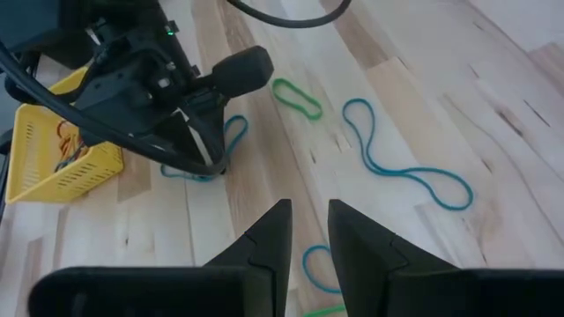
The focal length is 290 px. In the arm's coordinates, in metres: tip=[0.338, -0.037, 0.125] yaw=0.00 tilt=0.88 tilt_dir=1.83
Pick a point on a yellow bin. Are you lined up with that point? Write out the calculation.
Yellow bin: at (36, 184)
Going straight down, the gripper lands at: (348, 261)
Error right in the image ≈ -0.346 m
Error up in the image ≈ 0.093 m
Image right, in the arm's axes = (cos(yaw), sin(yaw)) = (cos(0.00), sin(0.00)) = (1.000, 0.000)
Image up, in the arm's axes = (-sin(yaw), cos(yaw)) = (0.000, 1.000)
Move = error right · image right + error up · image up = -0.346 · (1.000, 0.000) + 0.093 · (0.000, 1.000) = (-0.346, 0.093) m
Goal = tip + move = (0.338, -0.037) + (-0.346, 0.093) = (-0.008, 0.056) m
Distance to move = √((-0.346)² + 0.093²) = 0.358 m
Lined up (within 0.02 m)? 0.358 ≥ 0.02, so no
